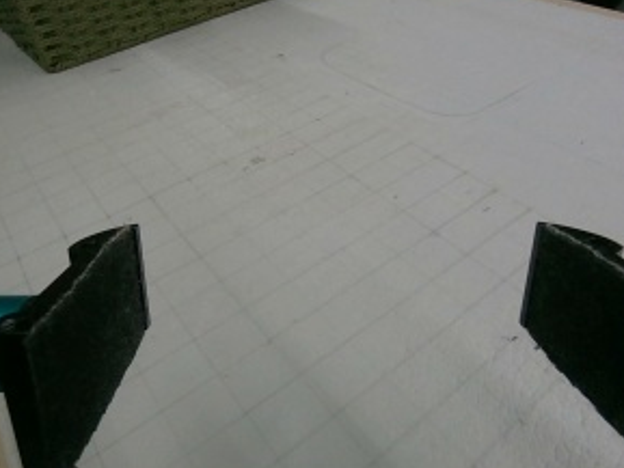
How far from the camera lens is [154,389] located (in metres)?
0.171

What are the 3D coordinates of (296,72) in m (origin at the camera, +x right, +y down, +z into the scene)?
(-0.012, -0.123, 0.355)

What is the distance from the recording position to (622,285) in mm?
76

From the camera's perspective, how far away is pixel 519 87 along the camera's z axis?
0.321 meters

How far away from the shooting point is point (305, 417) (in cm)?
16.3

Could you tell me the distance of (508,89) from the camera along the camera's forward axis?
0.318m

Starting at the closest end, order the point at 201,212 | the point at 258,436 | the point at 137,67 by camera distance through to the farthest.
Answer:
1. the point at 258,436
2. the point at 201,212
3. the point at 137,67

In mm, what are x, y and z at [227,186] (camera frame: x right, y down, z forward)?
(-47, -26, 257)

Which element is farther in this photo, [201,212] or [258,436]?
[201,212]

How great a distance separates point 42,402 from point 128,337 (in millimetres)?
29

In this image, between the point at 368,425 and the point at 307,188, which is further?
the point at 307,188

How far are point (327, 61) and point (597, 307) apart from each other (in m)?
0.320

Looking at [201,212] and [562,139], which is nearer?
[201,212]

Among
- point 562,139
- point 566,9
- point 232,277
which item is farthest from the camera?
point 566,9

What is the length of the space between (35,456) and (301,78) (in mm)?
320

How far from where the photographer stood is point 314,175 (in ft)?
0.854

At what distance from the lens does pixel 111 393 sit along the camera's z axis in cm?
8.4

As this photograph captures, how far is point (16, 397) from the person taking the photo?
6.2cm

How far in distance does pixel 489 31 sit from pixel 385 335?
12.25 inches

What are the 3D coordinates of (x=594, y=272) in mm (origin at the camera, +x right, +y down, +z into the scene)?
(48, 7, 82)

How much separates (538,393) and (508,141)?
0.520ft

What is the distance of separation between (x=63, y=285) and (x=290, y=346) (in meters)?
0.121

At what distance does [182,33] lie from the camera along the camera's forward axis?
426mm
